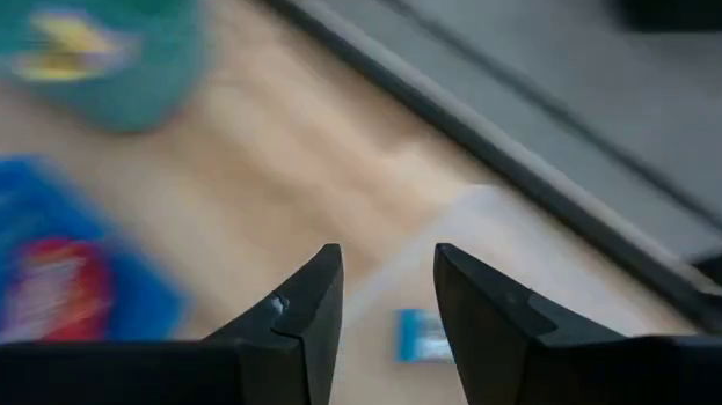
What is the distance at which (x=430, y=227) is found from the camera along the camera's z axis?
29.6cm

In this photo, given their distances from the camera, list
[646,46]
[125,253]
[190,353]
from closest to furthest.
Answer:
[190,353] < [125,253] < [646,46]

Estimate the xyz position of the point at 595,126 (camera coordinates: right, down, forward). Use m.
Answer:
(0.941, -0.305, 1.504)

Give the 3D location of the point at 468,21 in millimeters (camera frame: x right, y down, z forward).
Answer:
(492, -827, 1707)

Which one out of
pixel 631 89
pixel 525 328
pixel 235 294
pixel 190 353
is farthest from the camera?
pixel 631 89

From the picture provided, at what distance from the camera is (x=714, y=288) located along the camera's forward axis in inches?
10.89

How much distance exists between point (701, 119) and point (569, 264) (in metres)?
1.85

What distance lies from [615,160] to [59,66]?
166.2 cm

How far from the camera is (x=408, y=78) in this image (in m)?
0.34

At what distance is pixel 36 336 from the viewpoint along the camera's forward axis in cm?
22.4

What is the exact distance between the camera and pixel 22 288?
23.9 centimetres

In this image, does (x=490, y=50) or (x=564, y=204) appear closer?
(x=564, y=204)

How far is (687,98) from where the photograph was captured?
1.62 m

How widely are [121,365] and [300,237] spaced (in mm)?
250

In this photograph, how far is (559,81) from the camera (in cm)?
160.2

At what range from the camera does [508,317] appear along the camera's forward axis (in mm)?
66

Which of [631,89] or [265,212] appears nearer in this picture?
[265,212]

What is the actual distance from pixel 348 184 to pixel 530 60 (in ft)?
5.40

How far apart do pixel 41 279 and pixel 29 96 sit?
0.18m

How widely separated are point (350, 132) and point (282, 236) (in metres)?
0.11

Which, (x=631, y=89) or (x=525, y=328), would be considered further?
(x=631, y=89)

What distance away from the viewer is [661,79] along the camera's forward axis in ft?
5.45

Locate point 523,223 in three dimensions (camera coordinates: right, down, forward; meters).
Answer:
(0.131, 0.017, 0.304)
